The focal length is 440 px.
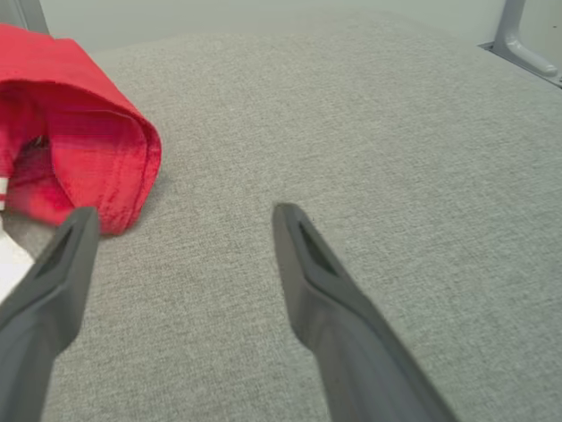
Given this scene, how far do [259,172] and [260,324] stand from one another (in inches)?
3.85

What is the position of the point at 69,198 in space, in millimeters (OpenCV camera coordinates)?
(-111, -6, 216)

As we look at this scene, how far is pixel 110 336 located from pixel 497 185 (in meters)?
0.215

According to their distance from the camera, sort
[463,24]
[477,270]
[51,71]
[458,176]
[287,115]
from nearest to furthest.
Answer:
[51,71], [477,270], [458,176], [287,115], [463,24]

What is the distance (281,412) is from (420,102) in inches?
9.17

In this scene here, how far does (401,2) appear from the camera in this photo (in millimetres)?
921

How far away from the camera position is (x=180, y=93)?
0.328 meters

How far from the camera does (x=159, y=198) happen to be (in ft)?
0.786

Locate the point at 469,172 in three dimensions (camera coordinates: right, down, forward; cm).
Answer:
(10.1, -2.2, 27.3)

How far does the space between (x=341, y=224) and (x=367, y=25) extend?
0.940 ft

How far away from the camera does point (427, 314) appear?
0.207m

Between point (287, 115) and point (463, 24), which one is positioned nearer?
point (287, 115)

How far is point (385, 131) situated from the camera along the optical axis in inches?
11.67

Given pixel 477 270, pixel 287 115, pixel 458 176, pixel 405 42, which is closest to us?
pixel 477 270

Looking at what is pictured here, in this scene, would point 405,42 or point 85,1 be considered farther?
point 85,1

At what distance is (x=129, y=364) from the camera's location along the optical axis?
175 millimetres

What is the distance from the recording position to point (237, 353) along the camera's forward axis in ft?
0.605

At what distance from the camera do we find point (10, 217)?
219 millimetres

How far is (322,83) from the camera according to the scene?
1.122ft

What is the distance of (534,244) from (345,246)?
8.7 cm

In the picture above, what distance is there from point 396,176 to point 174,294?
14.1cm

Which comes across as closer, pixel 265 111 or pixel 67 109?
pixel 67 109

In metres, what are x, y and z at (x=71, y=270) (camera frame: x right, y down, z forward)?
(-0.040, 0.012, 0.080)
